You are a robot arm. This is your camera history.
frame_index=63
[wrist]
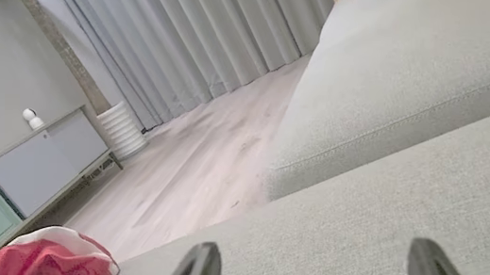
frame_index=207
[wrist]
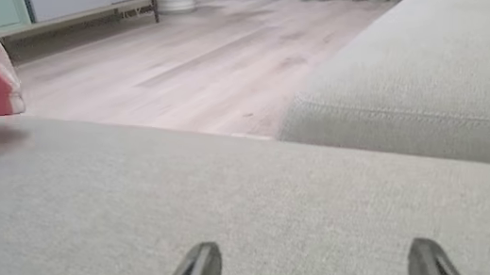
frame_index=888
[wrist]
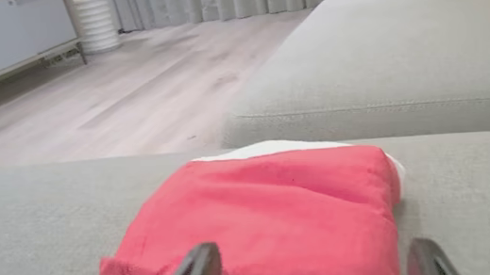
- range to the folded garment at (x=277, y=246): 0.7 ft
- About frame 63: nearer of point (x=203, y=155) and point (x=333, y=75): point (x=333, y=75)
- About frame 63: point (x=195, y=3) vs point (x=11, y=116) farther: point (x=195, y=3)
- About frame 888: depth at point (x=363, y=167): 0.8 ft
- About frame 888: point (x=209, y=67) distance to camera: 8.5 ft
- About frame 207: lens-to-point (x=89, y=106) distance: 5.8 ft
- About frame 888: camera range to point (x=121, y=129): 6.2 ft
